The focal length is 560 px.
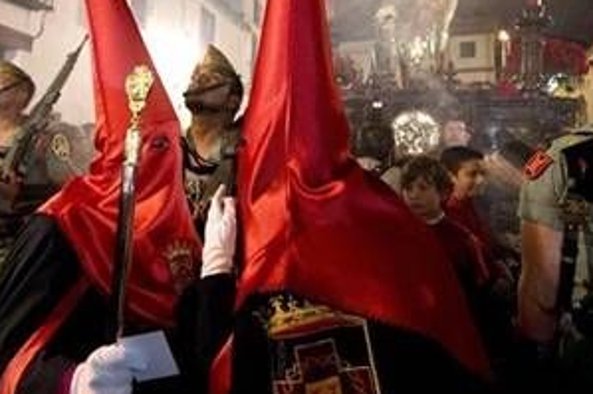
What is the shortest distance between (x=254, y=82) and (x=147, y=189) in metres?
0.62

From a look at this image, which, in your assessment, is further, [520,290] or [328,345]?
[520,290]

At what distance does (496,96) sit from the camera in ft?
32.8

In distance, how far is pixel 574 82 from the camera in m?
9.97

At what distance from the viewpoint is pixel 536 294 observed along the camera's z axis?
2.90 meters

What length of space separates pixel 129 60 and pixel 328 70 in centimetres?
82

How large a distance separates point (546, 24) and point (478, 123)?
8.73 feet

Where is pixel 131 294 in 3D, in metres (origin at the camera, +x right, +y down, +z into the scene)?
(-0.63, 0.37, 2.12)

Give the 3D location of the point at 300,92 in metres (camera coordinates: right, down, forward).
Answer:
(0.01, -0.35, 1.84)

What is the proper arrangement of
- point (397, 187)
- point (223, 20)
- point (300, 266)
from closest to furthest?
point (300, 266)
point (397, 187)
point (223, 20)

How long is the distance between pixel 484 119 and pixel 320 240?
8.97 metres

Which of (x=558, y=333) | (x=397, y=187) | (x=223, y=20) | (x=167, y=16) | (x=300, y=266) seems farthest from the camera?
(x=223, y=20)

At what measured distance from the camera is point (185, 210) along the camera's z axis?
7.57 ft

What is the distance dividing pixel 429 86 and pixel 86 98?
26.5 ft

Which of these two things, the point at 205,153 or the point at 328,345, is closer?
the point at 328,345

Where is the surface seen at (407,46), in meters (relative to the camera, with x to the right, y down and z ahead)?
(2.34, -3.24, 11.92)

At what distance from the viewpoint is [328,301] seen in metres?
1.83

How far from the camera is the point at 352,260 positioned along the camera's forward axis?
1857 mm

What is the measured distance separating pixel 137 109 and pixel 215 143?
140 cm

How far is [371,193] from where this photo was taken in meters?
1.96

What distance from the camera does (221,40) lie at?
2260 centimetres

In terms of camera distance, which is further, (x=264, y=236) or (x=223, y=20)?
(x=223, y=20)

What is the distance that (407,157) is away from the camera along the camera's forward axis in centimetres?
440
